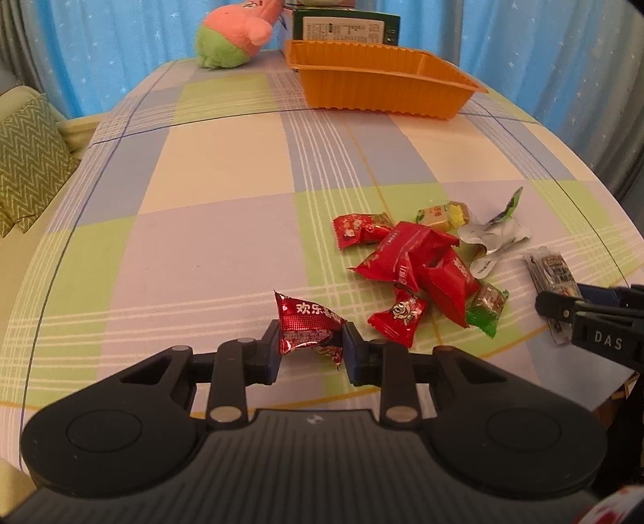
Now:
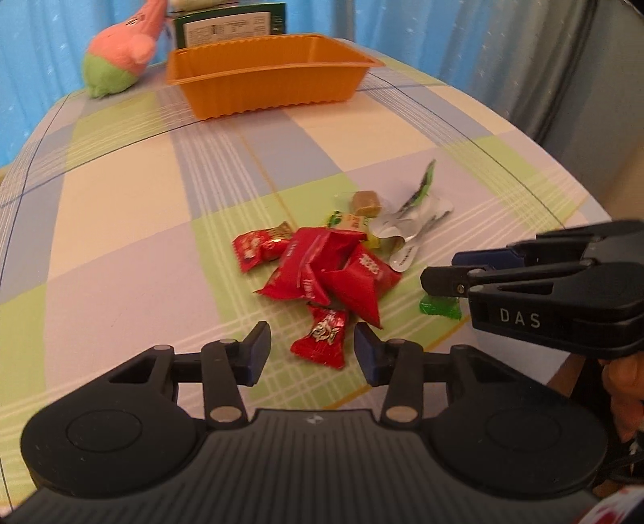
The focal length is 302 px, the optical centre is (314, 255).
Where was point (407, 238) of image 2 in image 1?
[488, 251]
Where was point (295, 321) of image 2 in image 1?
[376, 300]
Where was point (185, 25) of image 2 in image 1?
[304, 18]
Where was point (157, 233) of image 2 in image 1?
[259, 196]
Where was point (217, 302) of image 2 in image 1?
[307, 267]
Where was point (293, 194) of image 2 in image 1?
[391, 191]
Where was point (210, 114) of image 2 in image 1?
[322, 104]
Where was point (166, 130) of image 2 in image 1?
[277, 110]
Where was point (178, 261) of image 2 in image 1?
[276, 224]
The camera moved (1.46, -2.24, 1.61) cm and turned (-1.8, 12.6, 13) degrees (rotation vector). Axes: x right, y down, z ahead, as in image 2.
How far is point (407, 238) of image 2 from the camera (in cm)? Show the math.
Match in image 1: (488, 251)
Lens distortion: too large to triangulate
Estimated depth ≈ 21.4 cm
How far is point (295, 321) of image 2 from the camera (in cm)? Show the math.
Match in image 1: (376, 300)
Lens distortion: small
With the camera's turn undone = (376, 300) rotated by (1.8, -12.6, -13) degrees = (316, 282)
Disparity in y = 282 − 321 = -39 px
Pixels from centre = 282 − 255 = 27 px
Depth = (focal length × move down − pixels from centre × move ahead) ÷ disparity = (302 × (-2.24) − 27 × 1.61) ÷ (-39) = (-676.48 − 43.47) ÷ (-39) = -719.95 ÷ (-39) = 18.5 cm
